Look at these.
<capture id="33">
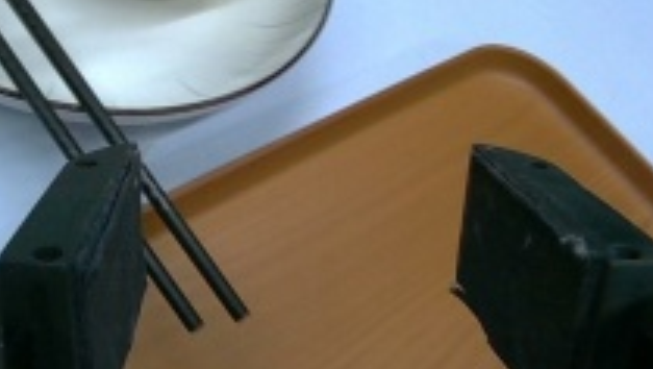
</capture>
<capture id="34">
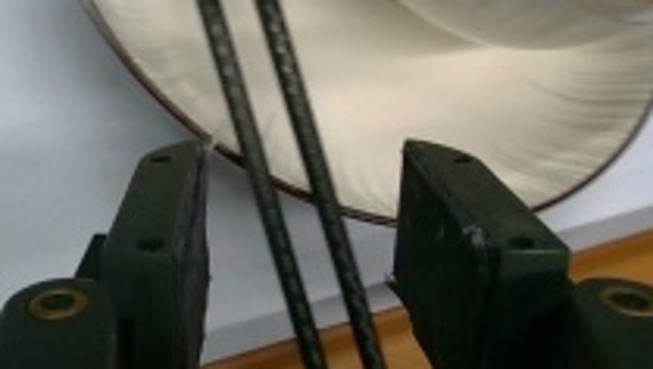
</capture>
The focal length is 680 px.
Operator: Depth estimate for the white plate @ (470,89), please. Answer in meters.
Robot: 0.201
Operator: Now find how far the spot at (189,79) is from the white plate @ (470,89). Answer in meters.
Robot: 0.083
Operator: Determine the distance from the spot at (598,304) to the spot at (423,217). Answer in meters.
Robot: 0.030
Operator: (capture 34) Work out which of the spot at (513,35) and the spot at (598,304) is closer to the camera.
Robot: spot at (598,304)
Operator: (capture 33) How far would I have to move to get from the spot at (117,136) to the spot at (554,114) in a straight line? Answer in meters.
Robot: 0.208
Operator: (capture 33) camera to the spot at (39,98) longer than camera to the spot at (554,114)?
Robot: No
